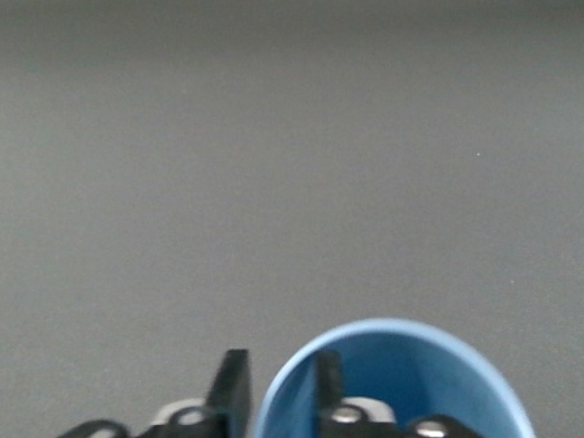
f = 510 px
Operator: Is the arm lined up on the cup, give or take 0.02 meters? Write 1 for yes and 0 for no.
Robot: 0
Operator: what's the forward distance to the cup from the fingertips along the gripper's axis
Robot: ~0.012 meters.
